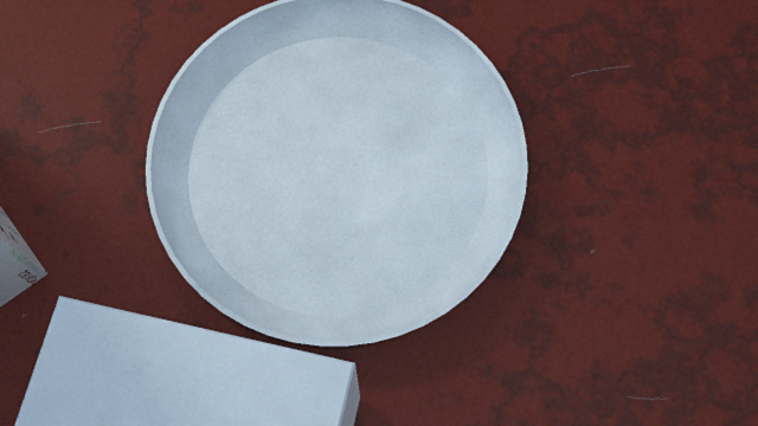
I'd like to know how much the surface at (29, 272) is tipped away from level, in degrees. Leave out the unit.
90
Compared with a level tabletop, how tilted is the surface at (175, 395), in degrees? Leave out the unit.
0
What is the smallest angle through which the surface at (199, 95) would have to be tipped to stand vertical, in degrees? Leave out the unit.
49
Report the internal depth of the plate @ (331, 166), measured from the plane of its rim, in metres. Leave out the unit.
0.015
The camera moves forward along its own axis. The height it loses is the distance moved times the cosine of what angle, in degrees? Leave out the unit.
19
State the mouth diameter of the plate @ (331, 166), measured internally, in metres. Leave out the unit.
0.157
